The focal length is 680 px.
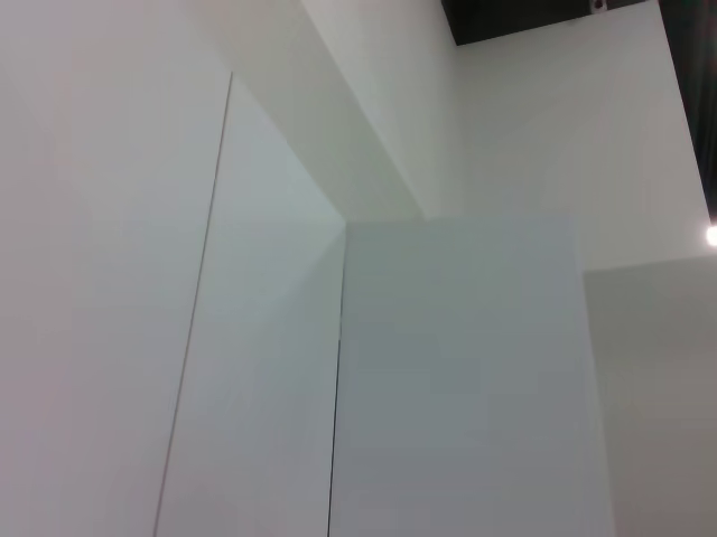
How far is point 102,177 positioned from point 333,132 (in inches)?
28.46

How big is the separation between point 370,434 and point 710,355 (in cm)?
127.4

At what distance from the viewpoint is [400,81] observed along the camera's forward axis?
1821 millimetres

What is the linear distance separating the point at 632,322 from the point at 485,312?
1.09 m

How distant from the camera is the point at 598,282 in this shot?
2.08m

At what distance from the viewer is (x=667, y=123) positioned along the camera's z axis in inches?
88.01

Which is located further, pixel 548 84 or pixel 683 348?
pixel 548 84

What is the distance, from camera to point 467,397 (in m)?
1.03

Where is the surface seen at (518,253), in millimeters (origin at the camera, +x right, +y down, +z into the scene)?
(272, -30, 1114)

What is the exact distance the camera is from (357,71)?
149.5cm

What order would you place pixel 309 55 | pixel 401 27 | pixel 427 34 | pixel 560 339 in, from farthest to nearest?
pixel 427 34 → pixel 401 27 → pixel 309 55 → pixel 560 339

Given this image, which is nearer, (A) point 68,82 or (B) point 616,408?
(A) point 68,82

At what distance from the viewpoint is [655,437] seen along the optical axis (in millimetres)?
1855

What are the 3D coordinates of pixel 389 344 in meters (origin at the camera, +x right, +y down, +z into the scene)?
(0.061, 0.117, 1.101)

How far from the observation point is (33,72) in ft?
1.80

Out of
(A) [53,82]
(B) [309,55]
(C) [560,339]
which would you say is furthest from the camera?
(B) [309,55]

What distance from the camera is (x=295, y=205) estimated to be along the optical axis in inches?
40.07

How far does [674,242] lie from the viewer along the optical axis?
2.05 metres

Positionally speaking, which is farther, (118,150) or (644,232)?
(644,232)

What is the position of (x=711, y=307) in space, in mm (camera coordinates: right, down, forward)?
(1012, 100, 1935)

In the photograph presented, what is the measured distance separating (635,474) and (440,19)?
1.64 meters

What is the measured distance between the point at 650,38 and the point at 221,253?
216.8 centimetres

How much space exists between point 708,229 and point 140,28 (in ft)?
6.06
